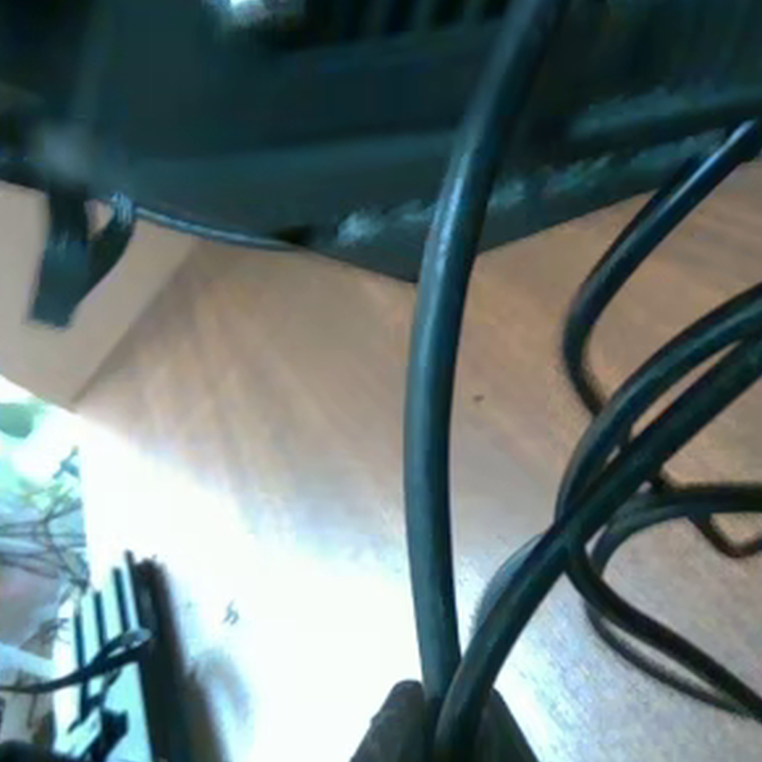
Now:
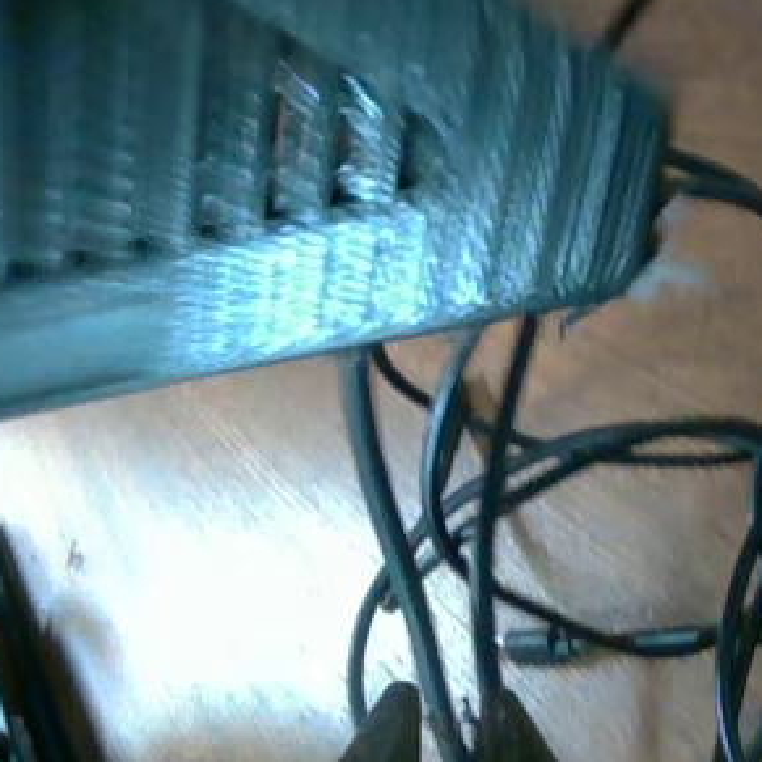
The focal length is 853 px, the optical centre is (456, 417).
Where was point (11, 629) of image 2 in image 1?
[158, 670]
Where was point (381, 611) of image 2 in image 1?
hidden
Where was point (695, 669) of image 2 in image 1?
out of view
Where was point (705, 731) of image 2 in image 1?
out of view
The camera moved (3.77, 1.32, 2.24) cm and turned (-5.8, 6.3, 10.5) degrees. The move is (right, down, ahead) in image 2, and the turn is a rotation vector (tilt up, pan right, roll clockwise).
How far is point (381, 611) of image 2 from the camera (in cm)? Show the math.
Match in image 1: hidden, so can't triangulate
Depth ≈ 26.8 cm
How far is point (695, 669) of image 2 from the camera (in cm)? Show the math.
Match in image 1: out of view, so can't triangulate
Depth ≈ 19.7 cm
